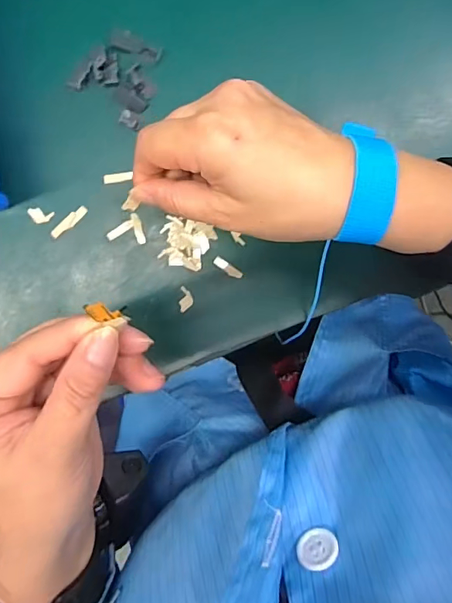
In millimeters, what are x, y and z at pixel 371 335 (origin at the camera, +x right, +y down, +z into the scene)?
(134, 30, 424)

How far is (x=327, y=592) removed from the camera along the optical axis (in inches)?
8.23

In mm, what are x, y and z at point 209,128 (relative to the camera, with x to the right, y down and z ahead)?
(-7, -70, 179)

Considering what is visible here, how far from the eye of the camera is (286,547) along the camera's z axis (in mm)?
235

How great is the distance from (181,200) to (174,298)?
4.62 inches

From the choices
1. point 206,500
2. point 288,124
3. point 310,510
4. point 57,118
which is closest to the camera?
point 288,124

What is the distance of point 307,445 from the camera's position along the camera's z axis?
0.265m

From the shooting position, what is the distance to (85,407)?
19.1 cm

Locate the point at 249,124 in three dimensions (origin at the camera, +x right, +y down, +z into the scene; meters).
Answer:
(0.010, -0.073, 0.184)

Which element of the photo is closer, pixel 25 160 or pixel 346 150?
pixel 346 150

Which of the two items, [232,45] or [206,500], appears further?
[232,45]

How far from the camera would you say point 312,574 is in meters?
0.220

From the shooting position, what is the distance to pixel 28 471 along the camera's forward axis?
0.623 ft

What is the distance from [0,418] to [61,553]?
7.6 centimetres

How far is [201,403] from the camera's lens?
41.1cm

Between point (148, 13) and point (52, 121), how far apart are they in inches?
3.91

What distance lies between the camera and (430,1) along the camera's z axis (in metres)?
0.302

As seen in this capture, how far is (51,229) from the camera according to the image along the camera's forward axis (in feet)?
1.032

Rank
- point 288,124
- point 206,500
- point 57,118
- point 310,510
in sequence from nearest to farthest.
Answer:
point 288,124 < point 310,510 < point 206,500 < point 57,118

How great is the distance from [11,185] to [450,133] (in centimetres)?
31.0

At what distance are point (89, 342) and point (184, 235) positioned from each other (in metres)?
0.142

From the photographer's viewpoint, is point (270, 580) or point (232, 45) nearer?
point (270, 580)

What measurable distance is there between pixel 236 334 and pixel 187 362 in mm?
40
